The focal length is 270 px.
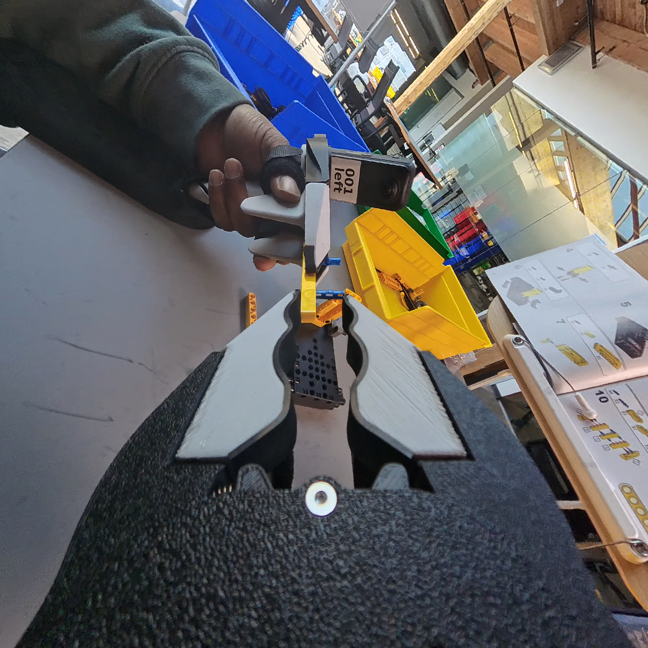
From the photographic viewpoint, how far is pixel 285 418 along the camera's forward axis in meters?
0.072

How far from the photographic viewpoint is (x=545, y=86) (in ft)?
13.689

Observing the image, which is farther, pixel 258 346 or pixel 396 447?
pixel 258 346

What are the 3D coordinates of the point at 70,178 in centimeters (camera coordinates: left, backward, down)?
(18.9, -20.3, -10.9)

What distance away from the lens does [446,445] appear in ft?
0.214

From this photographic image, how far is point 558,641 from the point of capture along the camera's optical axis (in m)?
0.037

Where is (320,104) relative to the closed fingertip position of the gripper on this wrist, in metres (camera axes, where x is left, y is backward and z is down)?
(0.007, -0.445, -0.467)

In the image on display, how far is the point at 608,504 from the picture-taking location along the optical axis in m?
0.235

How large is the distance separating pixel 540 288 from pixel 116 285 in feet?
1.443

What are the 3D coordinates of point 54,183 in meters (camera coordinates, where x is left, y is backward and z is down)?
(0.192, -0.193, -0.100)

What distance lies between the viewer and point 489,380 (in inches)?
14.38

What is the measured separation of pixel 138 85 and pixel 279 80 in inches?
17.28

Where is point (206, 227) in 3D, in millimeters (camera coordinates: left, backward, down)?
(121, -279, -99)

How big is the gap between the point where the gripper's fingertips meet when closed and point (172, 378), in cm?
12.3

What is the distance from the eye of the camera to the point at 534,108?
14.643 feet

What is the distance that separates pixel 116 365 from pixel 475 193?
5981mm

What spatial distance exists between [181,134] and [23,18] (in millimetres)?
110

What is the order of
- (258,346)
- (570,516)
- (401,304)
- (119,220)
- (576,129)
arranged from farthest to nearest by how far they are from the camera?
1. (576,129)
2. (570,516)
3. (401,304)
4. (119,220)
5. (258,346)

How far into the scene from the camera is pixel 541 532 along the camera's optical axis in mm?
51

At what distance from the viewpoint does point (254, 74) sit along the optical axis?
19.70 inches

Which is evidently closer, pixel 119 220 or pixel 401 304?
pixel 119 220

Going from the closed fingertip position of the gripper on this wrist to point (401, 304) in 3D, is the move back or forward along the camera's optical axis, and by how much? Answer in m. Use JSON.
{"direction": "forward", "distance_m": 0.415}

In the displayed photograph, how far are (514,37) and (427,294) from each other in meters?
6.962

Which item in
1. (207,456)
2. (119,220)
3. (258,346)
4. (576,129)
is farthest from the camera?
(576,129)

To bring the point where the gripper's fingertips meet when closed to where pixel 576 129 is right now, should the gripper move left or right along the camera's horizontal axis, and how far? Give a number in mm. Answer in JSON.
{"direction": "right", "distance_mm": 3439}

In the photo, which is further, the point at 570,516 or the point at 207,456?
the point at 570,516
